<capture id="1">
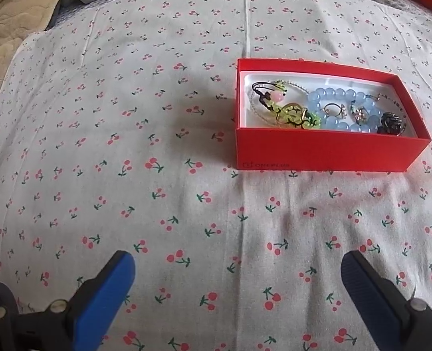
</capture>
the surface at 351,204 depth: 188mm.
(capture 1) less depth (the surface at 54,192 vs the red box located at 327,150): The red box located at 327,150.
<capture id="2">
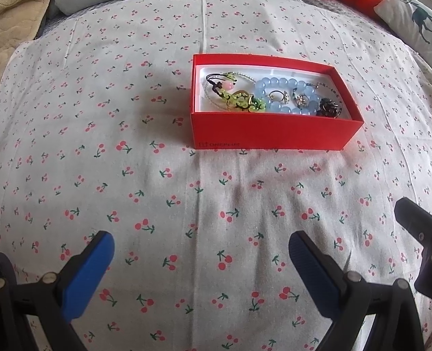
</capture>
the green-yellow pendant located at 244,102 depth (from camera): 168mm.
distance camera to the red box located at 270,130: 188mm.
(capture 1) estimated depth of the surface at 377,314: 62mm.
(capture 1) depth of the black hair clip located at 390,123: 175mm.
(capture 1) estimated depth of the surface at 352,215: 183mm.
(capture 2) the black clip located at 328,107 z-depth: 186mm.
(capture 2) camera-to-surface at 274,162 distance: 208mm.
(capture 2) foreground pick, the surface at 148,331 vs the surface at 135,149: The surface at 148,331.
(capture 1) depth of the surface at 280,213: 193mm.
